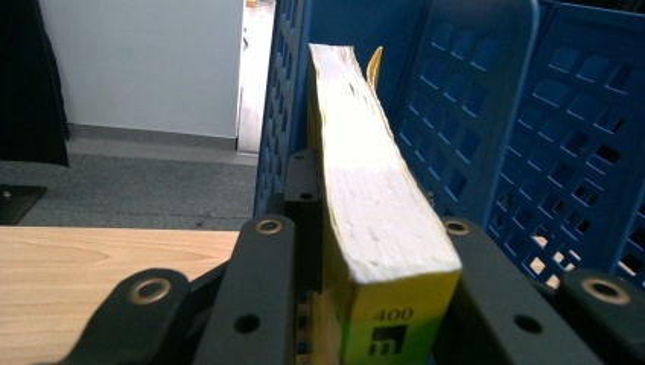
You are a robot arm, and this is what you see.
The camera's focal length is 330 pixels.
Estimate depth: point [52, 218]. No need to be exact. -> 42 in.
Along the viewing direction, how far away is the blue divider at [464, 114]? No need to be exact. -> 6 in.
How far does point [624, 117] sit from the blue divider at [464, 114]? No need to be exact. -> 3 in.
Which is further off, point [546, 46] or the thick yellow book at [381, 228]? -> Point [546, 46].
